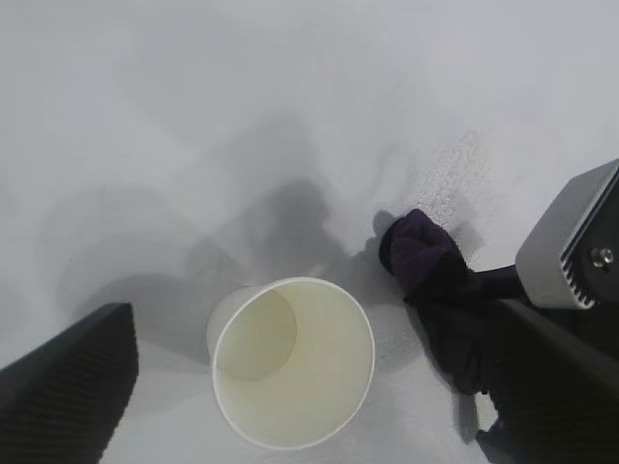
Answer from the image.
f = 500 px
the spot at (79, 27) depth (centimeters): 25
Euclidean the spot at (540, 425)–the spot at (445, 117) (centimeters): 25
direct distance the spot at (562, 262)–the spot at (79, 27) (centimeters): 24
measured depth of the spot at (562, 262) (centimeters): 17
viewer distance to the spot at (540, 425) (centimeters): 10
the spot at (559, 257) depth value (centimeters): 17
